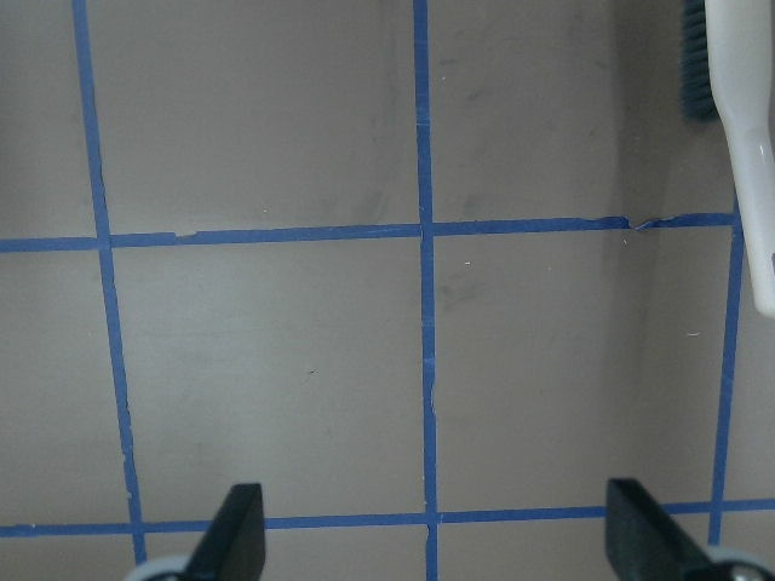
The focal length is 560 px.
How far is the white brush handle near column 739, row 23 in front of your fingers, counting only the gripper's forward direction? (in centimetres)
20.8 cm
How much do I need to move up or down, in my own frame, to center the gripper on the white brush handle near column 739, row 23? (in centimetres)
up by 20.8 cm
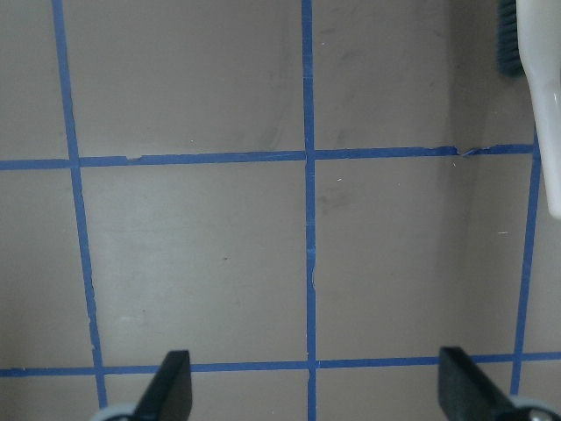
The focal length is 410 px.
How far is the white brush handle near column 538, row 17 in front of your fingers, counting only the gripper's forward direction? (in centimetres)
20.5 cm
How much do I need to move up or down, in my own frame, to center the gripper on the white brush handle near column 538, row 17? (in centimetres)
up by 20.7 cm
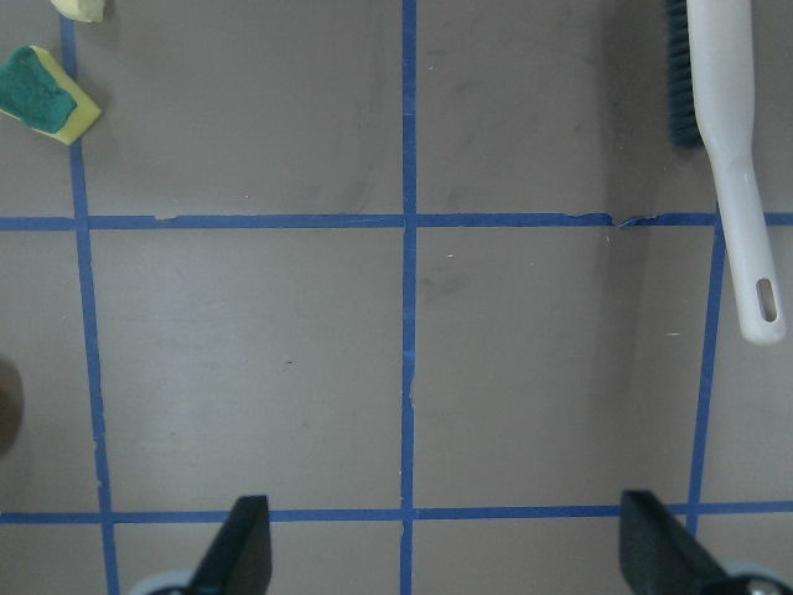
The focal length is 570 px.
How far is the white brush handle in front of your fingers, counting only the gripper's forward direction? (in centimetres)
22.1 cm
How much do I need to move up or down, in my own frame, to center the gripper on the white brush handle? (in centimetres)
up by 21.2 cm
